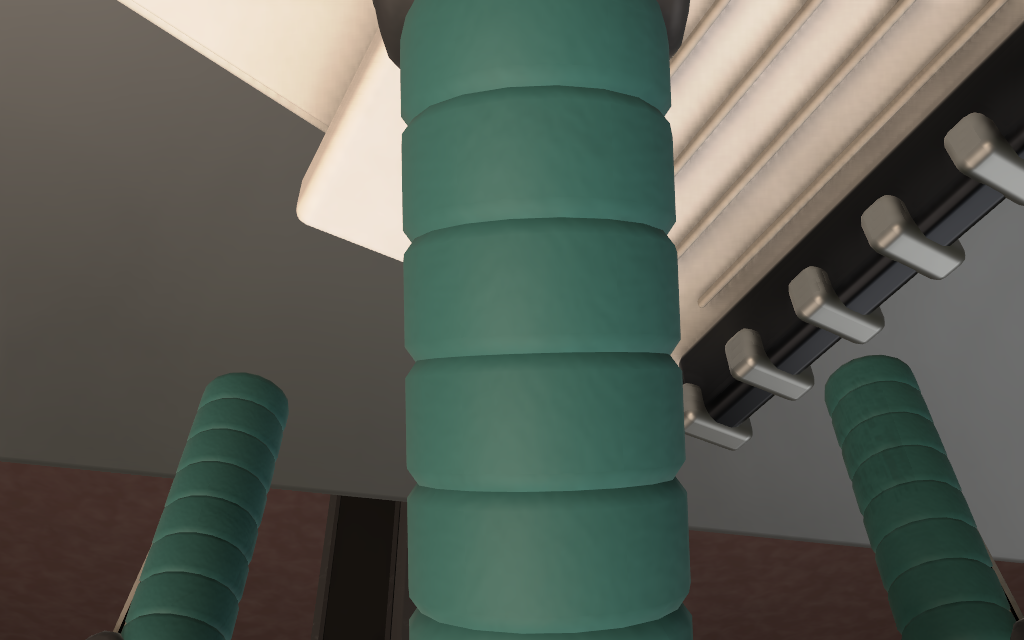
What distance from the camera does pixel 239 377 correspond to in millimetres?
148

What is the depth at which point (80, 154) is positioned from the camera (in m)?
0.314

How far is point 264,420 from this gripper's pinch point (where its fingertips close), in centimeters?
5.2

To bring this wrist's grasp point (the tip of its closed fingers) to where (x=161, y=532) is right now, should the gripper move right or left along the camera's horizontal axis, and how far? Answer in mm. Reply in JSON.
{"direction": "left", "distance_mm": 54}

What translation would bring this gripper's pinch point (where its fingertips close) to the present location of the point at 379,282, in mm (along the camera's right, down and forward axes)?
(-56, -4, 226)

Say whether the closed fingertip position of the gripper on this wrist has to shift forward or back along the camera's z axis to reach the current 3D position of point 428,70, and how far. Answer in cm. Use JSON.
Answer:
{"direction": "back", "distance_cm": 8.9}

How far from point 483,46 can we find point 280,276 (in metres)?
0.325

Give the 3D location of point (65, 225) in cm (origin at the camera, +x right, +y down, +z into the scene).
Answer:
(-16.0, -3.4, 33.5)

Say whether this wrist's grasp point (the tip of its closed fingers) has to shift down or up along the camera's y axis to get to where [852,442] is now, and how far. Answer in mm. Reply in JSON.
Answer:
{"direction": "down", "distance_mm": 28}

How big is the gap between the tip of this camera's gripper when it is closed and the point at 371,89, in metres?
0.093

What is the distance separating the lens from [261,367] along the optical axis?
39.2 centimetres

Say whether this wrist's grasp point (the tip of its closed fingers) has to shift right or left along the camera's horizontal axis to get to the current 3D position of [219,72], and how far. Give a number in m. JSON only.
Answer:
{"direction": "left", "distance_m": 0.097}

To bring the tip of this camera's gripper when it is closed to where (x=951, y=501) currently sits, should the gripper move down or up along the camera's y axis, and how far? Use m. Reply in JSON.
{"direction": "down", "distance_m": 0.035}

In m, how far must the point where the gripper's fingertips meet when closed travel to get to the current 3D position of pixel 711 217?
0.109

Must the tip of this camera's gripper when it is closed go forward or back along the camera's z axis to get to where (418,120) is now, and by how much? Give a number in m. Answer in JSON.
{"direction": "back", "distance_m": 0.088}

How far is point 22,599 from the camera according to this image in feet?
6.622

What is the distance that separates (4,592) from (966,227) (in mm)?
2229

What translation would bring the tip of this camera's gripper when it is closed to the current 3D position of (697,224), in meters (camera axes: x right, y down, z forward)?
(0.041, -0.014, 0.102)

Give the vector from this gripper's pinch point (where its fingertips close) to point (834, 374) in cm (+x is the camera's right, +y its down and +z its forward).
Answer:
(4.5, 1.9, 1.4)

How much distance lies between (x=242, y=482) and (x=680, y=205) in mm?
136
